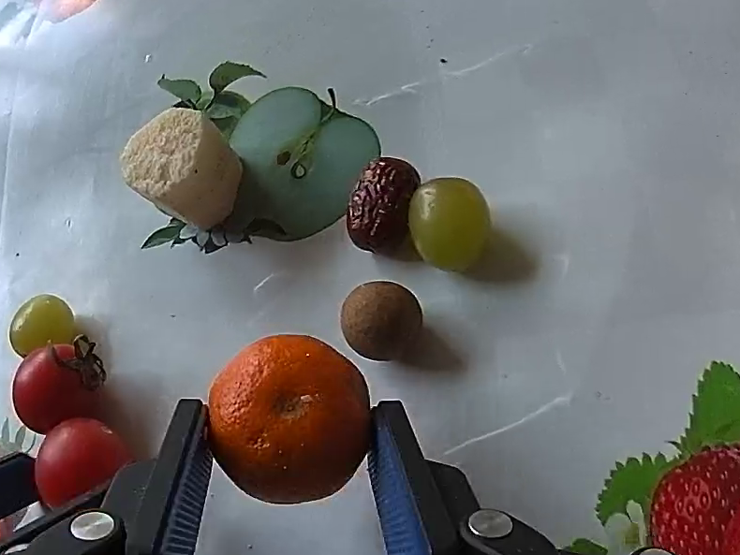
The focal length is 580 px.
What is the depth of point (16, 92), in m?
0.264
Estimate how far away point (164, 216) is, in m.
0.211
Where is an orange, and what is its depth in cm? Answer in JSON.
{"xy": [288, 407], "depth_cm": 11.0}
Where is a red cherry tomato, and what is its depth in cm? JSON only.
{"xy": [81, 453], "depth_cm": 15.4}
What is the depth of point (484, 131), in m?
0.177
